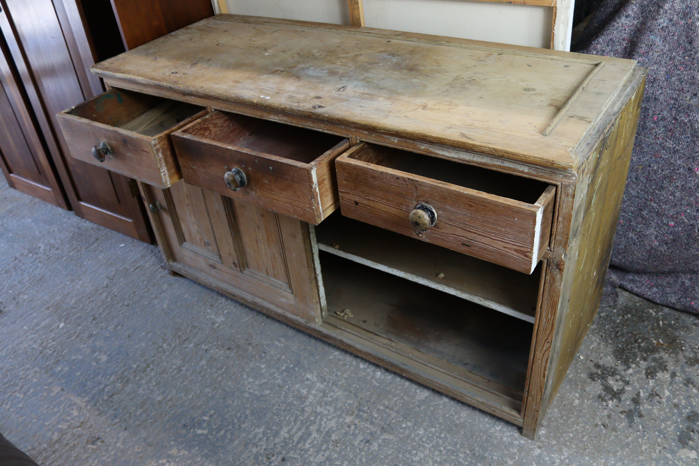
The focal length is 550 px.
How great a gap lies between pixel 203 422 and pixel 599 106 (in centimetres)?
138

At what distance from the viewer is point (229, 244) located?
6.14 feet

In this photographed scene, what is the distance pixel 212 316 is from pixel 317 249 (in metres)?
0.61

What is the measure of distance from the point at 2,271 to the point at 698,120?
2660 millimetres

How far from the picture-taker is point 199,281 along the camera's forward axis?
6.91ft

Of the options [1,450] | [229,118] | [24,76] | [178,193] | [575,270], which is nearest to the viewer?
[1,450]

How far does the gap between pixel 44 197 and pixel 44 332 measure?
1.06 meters

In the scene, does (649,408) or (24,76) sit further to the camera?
(24,76)

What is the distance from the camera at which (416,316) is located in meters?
1.84

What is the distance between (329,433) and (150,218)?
106 cm

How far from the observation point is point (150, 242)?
2.45m

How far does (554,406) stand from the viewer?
1.61 m

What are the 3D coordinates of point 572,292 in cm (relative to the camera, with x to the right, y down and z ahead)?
(55, 15, 135)

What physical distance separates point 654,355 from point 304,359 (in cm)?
112

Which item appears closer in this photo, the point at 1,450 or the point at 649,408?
the point at 1,450

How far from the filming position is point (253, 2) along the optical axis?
2092 millimetres

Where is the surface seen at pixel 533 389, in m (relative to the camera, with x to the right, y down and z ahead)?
(0.48, 0.41, 1.43)

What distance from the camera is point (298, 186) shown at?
1267 mm

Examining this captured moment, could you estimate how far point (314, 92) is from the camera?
1397 mm

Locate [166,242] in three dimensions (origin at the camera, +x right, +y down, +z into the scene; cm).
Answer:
(-71, 4, 212)

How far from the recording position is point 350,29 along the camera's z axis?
1.81 m

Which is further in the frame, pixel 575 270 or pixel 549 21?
pixel 549 21

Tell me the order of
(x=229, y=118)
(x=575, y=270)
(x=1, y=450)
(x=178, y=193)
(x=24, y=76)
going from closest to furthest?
(x=1, y=450), (x=575, y=270), (x=229, y=118), (x=178, y=193), (x=24, y=76)
